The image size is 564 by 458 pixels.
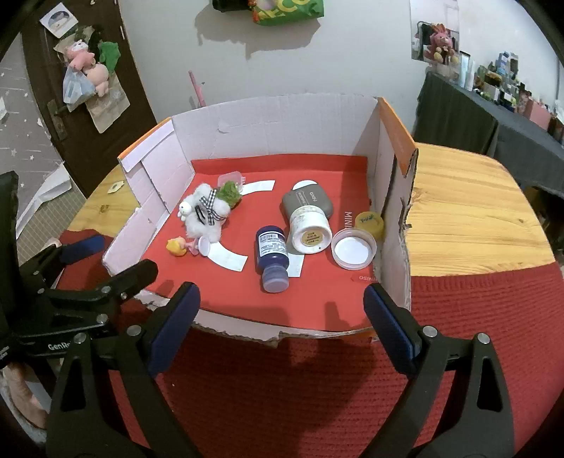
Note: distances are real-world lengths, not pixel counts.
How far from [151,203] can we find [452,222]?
38.2 centimetres

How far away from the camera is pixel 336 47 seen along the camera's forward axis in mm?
818

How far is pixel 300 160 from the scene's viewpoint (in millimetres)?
275

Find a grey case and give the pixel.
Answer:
(308, 203)

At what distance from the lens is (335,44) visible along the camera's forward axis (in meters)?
0.807

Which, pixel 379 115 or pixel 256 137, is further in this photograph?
pixel 256 137

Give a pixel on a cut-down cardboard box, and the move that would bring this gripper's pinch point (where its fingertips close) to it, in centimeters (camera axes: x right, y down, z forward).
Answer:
(282,116), offset (0.1, -16.7, 11.0)

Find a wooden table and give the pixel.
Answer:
[469,211]

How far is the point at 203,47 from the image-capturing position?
912mm

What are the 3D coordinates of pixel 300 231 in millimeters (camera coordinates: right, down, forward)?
(16, 6, 182)

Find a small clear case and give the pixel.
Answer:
(231, 179)

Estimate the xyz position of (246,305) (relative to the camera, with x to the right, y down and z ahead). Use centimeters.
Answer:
(-2.9, 6.9, 17.5)

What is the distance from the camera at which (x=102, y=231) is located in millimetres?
294

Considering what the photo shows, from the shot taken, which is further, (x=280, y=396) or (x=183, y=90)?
(x=183, y=90)

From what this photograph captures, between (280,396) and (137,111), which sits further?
(137,111)

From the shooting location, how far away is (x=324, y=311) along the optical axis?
0.521 ft

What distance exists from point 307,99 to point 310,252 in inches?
6.61

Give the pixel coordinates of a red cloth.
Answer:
(476,317)

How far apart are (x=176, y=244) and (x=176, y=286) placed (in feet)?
0.144

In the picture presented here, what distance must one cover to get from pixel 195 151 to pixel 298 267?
0.229m

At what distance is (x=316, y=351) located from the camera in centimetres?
14.7

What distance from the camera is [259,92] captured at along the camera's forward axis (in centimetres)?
111.4

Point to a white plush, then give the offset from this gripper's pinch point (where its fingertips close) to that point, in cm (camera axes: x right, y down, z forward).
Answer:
[208,215], offset (-7.6, -4.6, 8.9)
